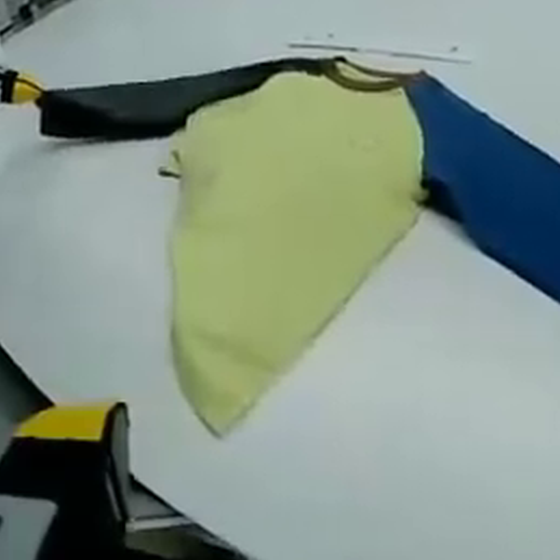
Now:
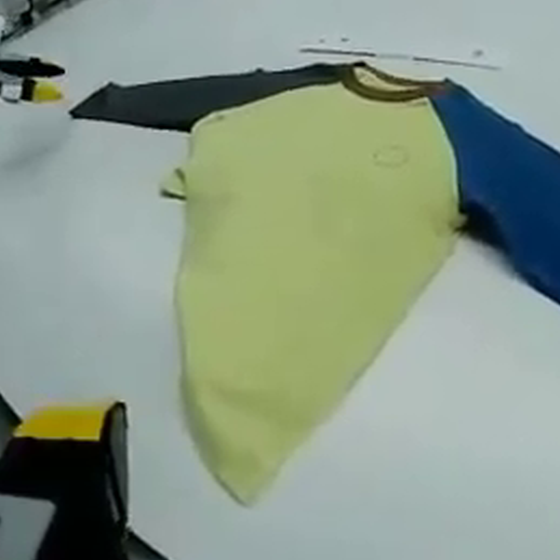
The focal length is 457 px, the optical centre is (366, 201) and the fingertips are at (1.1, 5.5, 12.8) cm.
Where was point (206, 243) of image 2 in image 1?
[197, 213]
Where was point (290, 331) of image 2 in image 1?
[268, 288]
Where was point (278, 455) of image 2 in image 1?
[253, 392]
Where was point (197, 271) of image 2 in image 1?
[188, 237]
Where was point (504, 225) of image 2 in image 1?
[465, 202]
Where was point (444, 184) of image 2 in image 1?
[411, 165]
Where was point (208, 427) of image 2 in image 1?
[193, 368]
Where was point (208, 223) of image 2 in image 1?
[199, 197]
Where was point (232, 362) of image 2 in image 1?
[216, 312]
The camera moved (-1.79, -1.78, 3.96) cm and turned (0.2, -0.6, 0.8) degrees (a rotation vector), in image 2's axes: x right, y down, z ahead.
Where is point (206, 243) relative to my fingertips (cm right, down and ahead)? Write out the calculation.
In image 1: (197, 213)
Lens distortion: small
Corrected for the turn = (197, 213) rotated by (-0.2, 0.6, -0.8) degrees = (203, 217)
Disparity in y = 217 - 243 = -26 px
Pixels from centre = 217 - 201 = 16 px
Depth = (focal length * move down - pixels from centre * move ahead) / disparity = (457 * (-1.78) - 16 * 3.96) / (-26) = (-813.46 - 63.36) / (-26) = -876.82 / (-26) = 33.7 cm
Right of the camera ≈ -12.3 cm
Down from the camera ≈ 3.2 cm
From the fingertips = (right, down, depth) - fingertips = (-12.3, 3.2, 33.7) - (1.1, 5.5, 12.8) = (-13.4, -2.3, 20.9) cm
Between the fingers? no
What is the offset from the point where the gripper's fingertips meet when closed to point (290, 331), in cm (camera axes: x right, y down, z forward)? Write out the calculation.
In image 1: (268, 288)
Lens distortion: small
Corrected for the turn = (268, 288) rotated by (-0.2, 0.6, -0.8) degrees = (274, 291)
Disparity in y = 291 - 331 = -40 px
Pixels from centre = 291 - 201 = 90 px
Depth = (focal length * move down - pixels from centre * move ahead) / disparity = (457 * (-1.78) - 90 * 3.96) / (-40) = (-813.46 - 356.4) / (-40) = -1169.86 / (-40) = 29.2 cm
Right of the camera ≈ -5.0 cm
Down from the camera ≈ 8.6 cm
From the fingertips = (right, down, depth) - fingertips = (-5.0, 8.6, 29.2) - (1.1, 5.5, 12.8) = (-6.1, 3.1, 16.4) cm
Between the fingers? no
